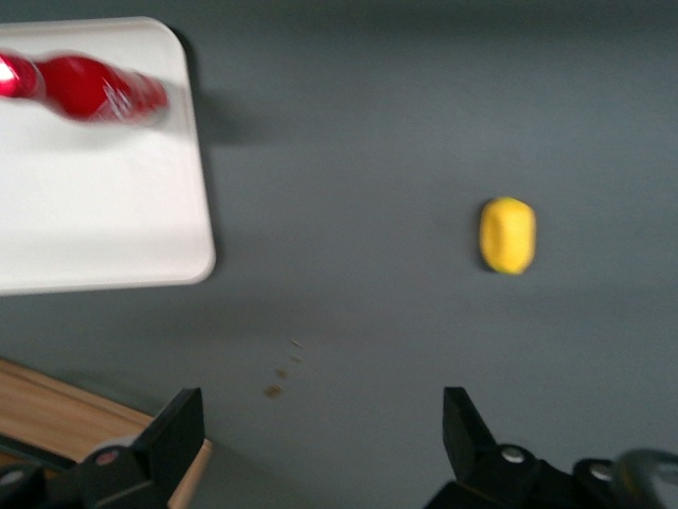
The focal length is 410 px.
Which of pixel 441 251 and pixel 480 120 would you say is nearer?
pixel 480 120

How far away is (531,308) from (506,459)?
0.431 m

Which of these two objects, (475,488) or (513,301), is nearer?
(475,488)

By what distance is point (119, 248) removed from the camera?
0.452 metres

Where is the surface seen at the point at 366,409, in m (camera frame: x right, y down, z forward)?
(0.028, 0.197, 0.517)

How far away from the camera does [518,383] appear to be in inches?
20.09

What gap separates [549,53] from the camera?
406 mm

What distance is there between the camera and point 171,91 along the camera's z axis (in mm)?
409

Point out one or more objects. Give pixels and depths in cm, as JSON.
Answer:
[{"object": "tray", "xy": [96, 212], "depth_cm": 44.1}, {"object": "bottle", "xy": [85, 86], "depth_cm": 28.8}]

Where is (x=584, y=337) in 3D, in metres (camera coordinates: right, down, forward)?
(0.293, 0.101, 0.494)

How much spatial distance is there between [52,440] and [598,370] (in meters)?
0.635

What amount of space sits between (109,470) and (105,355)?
471mm

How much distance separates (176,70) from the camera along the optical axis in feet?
1.325

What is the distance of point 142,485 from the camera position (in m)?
0.079

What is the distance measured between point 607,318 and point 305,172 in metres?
0.398

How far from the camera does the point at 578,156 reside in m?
0.434

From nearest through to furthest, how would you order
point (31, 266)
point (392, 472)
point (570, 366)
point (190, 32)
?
point (190, 32)
point (31, 266)
point (570, 366)
point (392, 472)

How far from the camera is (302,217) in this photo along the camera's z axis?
44.8cm
